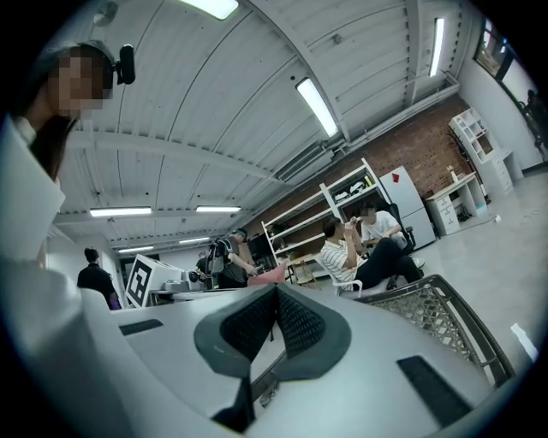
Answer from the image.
Prompt: Estimate depth: the spot at [274, 205]. Measure in metres.
Response: about 4.15 m

Prompt: Ranking the spot at [282, 216] and the spot at [247, 216] by distance from the camera, which comes out farther?
Response: the spot at [247, 216]

Prompt: what depth is the spot at [358, 150] at
Measure in metres.
Response: about 2.63 m

Prompt: Tell me the distance from the viewpoint to the spot at [325, 135]. Measure in metres.
Response: about 2.39 m

Prompt: please estimate depth for the spot at [376, 180]
Measure in metres.
Response: about 1.95 m

Prompt: Please tell me the depth of the spot at [340, 112] as seen from the camera. Measure in metres.
Response: about 1.69 m

